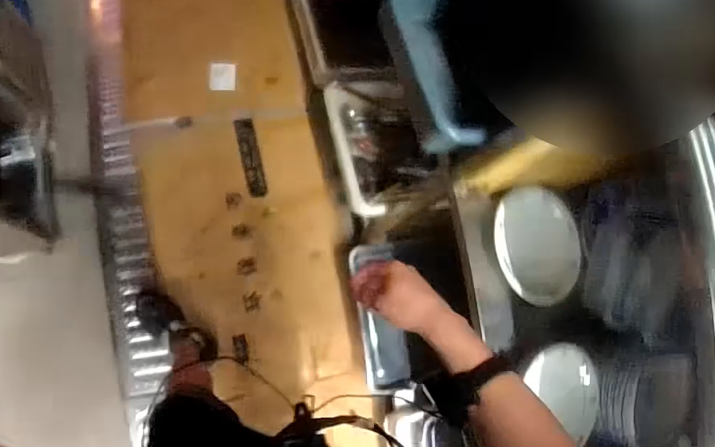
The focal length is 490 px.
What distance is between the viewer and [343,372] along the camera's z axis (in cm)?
132.0

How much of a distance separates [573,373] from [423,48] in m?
0.633

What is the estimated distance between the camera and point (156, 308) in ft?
4.229

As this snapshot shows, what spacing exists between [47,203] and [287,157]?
0.733m

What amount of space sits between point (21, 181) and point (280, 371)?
2.974ft

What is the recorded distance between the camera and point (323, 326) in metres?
1.345

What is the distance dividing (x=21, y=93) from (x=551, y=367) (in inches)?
58.79

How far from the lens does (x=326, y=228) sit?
148.0cm

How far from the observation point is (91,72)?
5.148ft

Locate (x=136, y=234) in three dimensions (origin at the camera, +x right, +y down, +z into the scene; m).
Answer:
(-0.640, 0.020, 1.333)

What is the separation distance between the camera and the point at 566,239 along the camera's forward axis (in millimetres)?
959

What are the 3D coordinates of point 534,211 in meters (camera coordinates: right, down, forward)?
(0.364, -0.034, 0.962)

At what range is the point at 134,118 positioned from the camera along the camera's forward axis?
142.7 centimetres

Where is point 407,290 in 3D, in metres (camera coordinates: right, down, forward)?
(0.053, 0.069, 0.514)

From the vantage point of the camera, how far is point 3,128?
1.102m

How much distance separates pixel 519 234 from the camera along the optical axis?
94.7cm
